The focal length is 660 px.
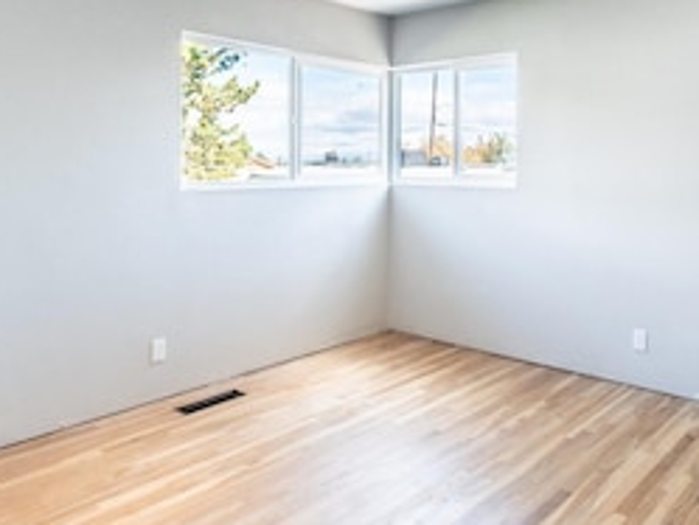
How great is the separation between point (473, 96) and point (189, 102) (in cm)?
200

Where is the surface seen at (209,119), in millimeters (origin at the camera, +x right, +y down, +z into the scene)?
(-839, -931, 4181)

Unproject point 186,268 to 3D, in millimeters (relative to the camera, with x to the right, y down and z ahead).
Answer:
(-914, -16, 4109)

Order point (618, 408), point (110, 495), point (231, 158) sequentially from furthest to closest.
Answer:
1. point (231, 158)
2. point (618, 408)
3. point (110, 495)

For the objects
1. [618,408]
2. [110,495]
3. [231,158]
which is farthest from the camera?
[231,158]

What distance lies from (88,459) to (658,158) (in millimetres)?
3327

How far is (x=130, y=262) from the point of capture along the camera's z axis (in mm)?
3871

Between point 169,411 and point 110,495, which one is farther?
point 169,411

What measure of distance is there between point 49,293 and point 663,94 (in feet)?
11.4

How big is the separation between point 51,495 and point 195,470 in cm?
55

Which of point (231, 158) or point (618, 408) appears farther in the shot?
point (231, 158)

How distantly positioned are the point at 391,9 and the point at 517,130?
1.40m

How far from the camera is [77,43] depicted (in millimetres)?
3464

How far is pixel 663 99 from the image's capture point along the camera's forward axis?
3567mm

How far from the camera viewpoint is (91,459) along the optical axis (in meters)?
3.36

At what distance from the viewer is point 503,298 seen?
4606 mm

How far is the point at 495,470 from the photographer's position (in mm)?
3054

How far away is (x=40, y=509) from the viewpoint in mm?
2945

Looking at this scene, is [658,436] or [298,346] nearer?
[658,436]

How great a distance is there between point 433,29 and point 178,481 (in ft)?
11.2

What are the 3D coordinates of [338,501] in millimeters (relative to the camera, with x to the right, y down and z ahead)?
(-9, 921, 2875)

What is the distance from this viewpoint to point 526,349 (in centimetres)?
453

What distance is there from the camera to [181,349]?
414 cm
